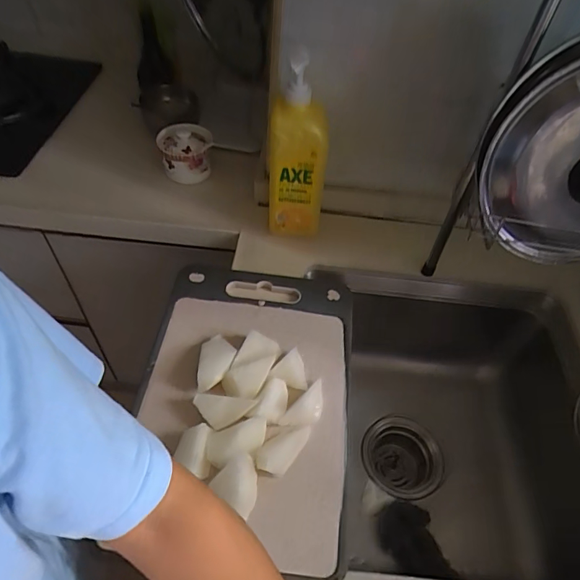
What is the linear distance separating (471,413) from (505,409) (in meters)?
0.06

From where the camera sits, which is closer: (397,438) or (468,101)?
(468,101)

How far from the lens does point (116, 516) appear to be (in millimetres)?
267

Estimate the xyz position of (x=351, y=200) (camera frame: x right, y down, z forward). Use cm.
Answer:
(11.1, -16.3, 79.5)

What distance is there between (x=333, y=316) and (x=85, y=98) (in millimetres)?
711

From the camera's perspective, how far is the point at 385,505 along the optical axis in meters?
0.69

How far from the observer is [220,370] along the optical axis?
1.735 feet

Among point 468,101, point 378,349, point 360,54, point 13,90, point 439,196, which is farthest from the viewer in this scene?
point 13,90

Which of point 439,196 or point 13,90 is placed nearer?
point 439,196

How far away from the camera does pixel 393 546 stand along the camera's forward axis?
661mm

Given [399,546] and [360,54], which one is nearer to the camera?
[360,54]

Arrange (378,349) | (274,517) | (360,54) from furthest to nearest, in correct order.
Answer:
1. (378,349)
2. (360,54)
3. (274,517)

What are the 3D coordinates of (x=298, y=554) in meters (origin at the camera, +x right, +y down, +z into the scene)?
(0.009, 0.269, 0.445)

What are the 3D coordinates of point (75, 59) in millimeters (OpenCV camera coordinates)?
(-473, -510, 964)

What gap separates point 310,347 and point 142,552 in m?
0.35

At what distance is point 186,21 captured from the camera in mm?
762

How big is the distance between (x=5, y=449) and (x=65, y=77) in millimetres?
961

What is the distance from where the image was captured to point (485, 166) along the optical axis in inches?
19.68

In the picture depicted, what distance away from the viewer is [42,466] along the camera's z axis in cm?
22.5

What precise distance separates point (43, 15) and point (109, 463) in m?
1.06

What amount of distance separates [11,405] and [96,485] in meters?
0.07

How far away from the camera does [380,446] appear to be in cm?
82.5

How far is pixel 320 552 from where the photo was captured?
44.6cm
